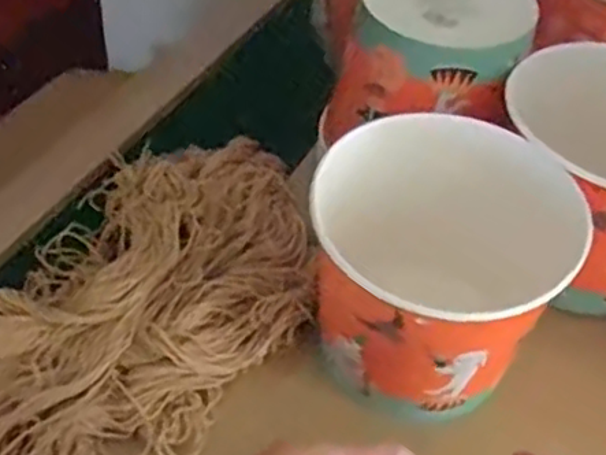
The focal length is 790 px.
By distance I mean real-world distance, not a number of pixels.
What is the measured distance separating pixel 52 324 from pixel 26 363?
0.096 feet

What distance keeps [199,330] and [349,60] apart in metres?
0.235

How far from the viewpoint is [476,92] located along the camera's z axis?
54.7 centimetres

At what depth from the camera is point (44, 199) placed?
613 millimetres

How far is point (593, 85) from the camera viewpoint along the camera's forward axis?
0.606 metres

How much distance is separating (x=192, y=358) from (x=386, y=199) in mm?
166

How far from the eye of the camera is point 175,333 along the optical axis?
497 millimetres

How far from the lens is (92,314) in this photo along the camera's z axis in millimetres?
497

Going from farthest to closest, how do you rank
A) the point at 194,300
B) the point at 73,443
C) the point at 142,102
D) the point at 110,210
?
the point at 142,102 → the point at 110,210 → the point at 194,300 → the point at 73,443

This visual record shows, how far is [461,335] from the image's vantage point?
424 millimetres

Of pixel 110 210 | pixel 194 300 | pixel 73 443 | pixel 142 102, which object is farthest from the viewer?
pixel 142 102

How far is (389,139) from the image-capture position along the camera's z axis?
1.645 ft

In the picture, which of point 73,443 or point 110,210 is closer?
point 73,443

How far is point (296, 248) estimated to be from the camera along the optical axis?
1.775 feet

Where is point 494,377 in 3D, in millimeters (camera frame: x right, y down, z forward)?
(120, 94, 495)

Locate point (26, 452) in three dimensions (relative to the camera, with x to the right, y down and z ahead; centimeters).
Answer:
(-15.9, 13.0, 45.9)

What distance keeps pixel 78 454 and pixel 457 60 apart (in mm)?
346

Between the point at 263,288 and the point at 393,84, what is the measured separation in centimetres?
17.2

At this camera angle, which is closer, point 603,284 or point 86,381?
point 86,381

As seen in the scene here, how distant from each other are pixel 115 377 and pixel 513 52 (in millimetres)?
337

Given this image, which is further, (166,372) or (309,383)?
(309,383)

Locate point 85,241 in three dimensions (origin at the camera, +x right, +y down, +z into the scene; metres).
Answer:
(-0.159, 0.010, 0.582)

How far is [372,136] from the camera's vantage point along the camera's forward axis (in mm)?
493
